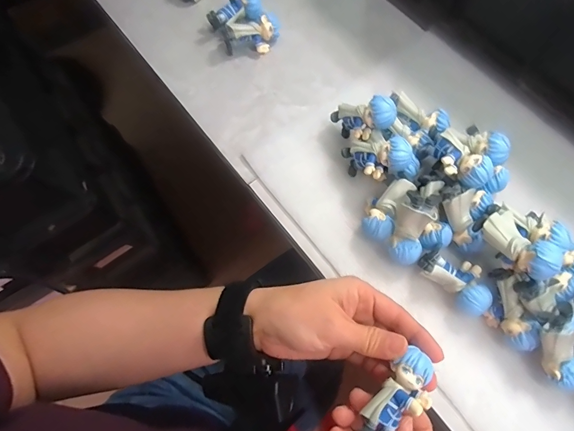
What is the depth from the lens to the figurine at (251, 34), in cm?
39.1
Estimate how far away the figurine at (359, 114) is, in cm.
32.7
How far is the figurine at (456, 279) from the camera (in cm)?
29.6
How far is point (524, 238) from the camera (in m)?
0.258
